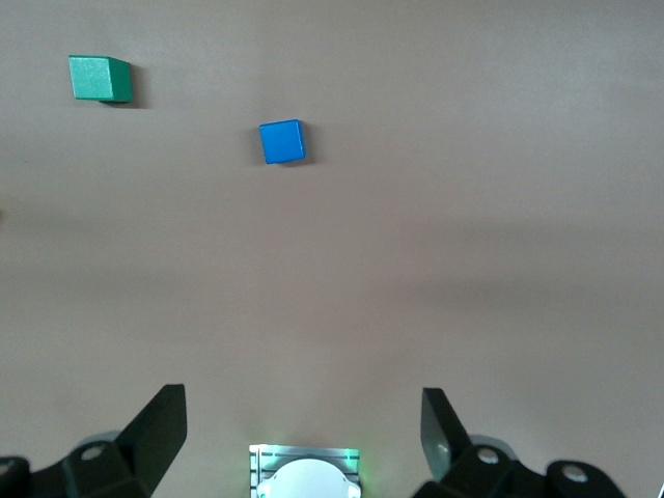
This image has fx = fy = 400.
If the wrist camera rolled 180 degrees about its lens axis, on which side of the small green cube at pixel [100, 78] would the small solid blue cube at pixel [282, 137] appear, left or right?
Left.
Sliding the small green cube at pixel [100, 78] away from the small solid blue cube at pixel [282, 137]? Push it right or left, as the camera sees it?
Left.
